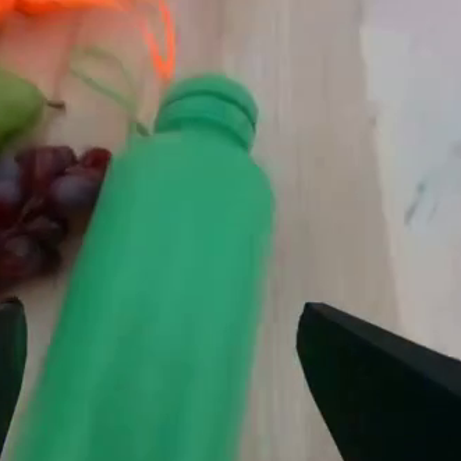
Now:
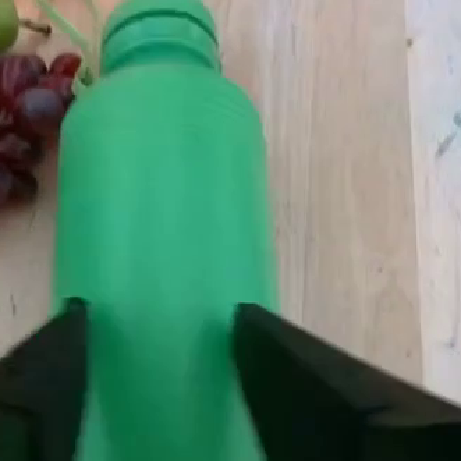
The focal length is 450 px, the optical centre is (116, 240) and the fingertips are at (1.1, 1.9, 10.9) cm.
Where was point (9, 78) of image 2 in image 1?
[41, 166]
